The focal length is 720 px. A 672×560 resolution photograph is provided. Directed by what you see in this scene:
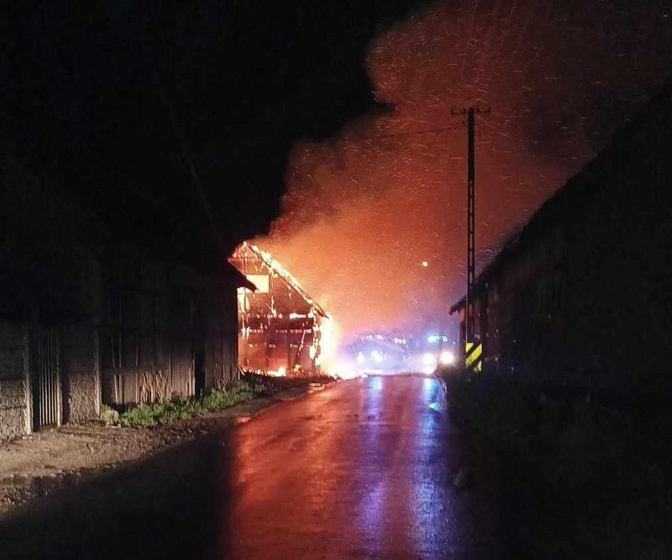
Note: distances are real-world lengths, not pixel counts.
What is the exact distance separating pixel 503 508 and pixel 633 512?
1.46m

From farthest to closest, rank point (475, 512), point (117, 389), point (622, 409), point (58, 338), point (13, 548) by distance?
point (117, 389) → point (58, 338) → point (622, 409) → point (475, 512) → point (13, 548)

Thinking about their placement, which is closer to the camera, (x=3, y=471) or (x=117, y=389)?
(x=3, y=471)

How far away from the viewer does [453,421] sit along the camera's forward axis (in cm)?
1673

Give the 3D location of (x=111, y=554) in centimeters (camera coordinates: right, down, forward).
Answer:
(-196, 239, 629)

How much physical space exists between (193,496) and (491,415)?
8154 mm

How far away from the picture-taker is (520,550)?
20.9 ft

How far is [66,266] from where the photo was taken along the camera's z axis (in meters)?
15.3

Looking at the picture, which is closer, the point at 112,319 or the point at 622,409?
the point at 622,409

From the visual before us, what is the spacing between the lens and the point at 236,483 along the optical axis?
31.2 feet

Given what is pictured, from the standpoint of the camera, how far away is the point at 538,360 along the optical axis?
16031mm

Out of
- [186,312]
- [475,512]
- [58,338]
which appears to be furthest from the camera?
[186,312]

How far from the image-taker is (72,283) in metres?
15.4

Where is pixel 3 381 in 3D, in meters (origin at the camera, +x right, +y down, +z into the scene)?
(-5.79, 1.76, 12.51)

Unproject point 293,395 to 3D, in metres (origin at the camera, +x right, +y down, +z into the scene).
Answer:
(-1.53, 4.19, 26.14)

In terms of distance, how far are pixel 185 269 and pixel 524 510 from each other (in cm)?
1617

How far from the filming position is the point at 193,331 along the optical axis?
75.3 feet

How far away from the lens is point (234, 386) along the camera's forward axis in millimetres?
26594

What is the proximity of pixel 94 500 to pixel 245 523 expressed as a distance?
2343 millimetres

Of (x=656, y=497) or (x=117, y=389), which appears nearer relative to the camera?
(x=656, y=497)

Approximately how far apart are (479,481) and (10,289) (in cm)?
918

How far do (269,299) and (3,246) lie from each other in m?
28.9

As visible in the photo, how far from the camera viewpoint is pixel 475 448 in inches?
487
